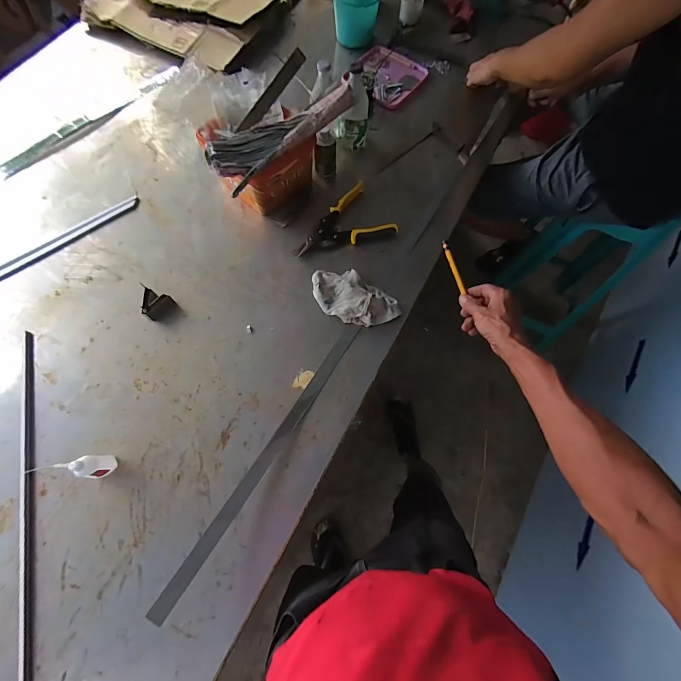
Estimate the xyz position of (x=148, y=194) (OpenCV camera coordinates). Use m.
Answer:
(-0.439, -0.335, 0.773)

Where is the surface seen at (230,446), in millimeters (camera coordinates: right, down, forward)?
(-197, 189, 602)

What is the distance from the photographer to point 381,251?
0.747 meters

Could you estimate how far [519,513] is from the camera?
126.3cm

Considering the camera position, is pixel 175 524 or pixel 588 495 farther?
pixel 175 524

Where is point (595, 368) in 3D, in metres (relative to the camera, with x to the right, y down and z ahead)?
(1.031, 0.111, 1.362)

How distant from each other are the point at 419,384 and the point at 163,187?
1.174m

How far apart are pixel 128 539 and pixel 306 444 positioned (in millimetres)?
324

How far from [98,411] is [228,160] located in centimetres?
52.1

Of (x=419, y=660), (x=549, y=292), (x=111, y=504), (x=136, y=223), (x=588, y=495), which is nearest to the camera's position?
(x=419, y=660)

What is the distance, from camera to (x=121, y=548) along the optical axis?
548 mm

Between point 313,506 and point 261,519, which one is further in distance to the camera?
point 313,506

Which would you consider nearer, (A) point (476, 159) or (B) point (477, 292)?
(B) point (477, 292)

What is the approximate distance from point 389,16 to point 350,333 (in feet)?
3.301

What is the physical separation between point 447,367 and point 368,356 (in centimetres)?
90.1

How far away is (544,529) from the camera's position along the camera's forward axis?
1.114m

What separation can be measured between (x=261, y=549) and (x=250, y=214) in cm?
66.2

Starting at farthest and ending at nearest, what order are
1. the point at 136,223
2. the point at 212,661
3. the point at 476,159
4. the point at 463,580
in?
the point at 476,159 > the point at 136,223 > the point at 212,661 > the point at 463,580

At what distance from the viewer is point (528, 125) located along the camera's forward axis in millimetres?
1734

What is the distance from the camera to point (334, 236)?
2.408 feet

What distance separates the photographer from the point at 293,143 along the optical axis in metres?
0.663

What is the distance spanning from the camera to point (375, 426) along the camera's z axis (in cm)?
138.3

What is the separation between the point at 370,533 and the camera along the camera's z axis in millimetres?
1271
